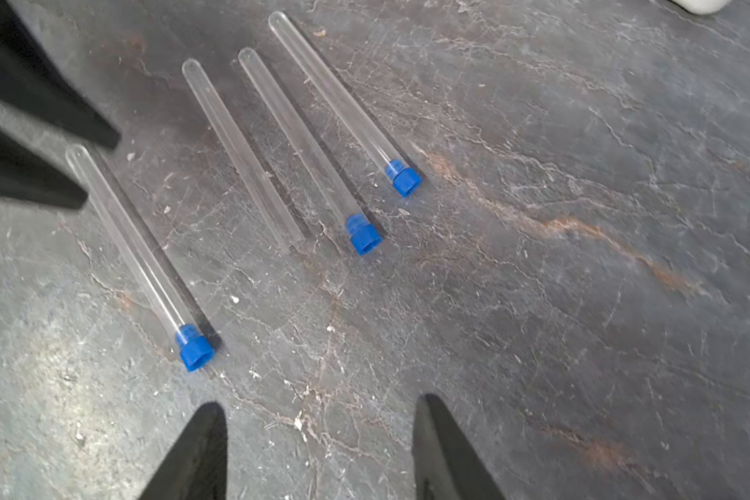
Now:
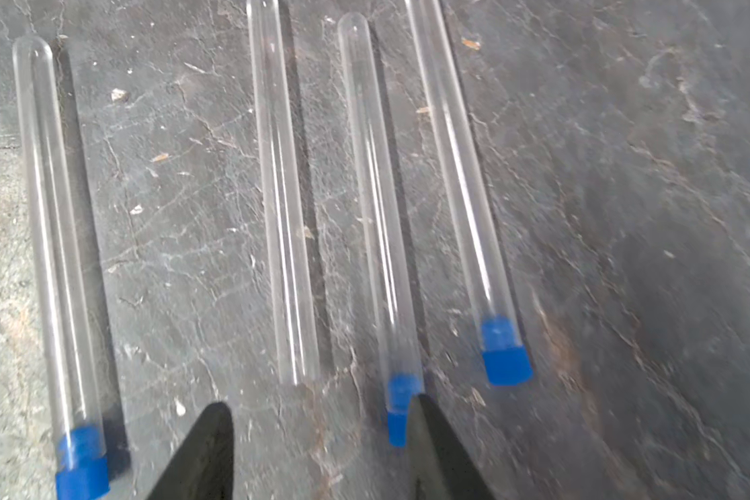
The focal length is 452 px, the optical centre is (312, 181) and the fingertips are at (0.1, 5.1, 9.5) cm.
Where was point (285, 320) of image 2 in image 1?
[276, 225]
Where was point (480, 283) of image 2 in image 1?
[377, 153]
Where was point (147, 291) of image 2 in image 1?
[190, 247]
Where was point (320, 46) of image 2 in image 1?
[235, 76]
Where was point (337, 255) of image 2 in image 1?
[290, 178]
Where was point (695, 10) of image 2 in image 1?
out of view
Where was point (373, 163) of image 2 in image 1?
[290, 122]
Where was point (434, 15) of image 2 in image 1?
[291, 29]
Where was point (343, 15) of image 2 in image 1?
[239, 53]
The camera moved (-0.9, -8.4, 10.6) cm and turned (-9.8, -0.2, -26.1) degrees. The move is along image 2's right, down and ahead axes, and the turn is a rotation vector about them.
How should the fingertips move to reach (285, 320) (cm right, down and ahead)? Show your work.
Match in image 1: (276, 225)
Lens distortion: small
Corrected for the turn = (276, 225) rotated by (9.8, 0.2, 26.1) degrees = (279, 130)
Parallax in y = 130 - 320 = -190 px
Pixels from centre = 130 - 181 = -51 px
Depth = (focal length * move down - pixels from centre * move ahead) / parallax = (452 * (-8.4) - (-51) * 10.6) / (-190) = (-3796.8 - (-540.6)) / (-190) = -3256.2 / (-190) = 17.1 cm
Right of the camera: about -1.0 cm
Down from the camera: about 4.9 cm
Offset = (right, down, depth) - fingertips = (-1.0, 4.9, 17.1) - (0.1, 5.1, 9.5) = (-1.1, -0.2, 7.6) cm
Between the fingers? no
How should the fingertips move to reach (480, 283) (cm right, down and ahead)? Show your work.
Match in image 1: (377, 153)
Lens distortion: small
Corrected for the turn = (377, 153) rotated by (9.8, 0.2, 26.1) degrees = (403, 109)
Parallax in y = 109 - 283 = -174 px
Pixels from centre = 109 - 181 = -72 px
Depth = (focal length * move down - pixels from centre * move ahead) / parallax = (452 * (-8.4) - (-72) * 10.6) / (-174) = (-3796.8 - (-763.2)) / (-174) = -3033.6 / (-174) = 17.4 cm
Right of the camera: about 6.5 cm
Down from the camera: about 3.7 cm
Offset = (right, down, depth) - fingertips = (6.5, 3.7, 17.4) - (0.1, 5.1, 9.5) = (6.4, -1.4, 7.9) cm
Between the fingers? no
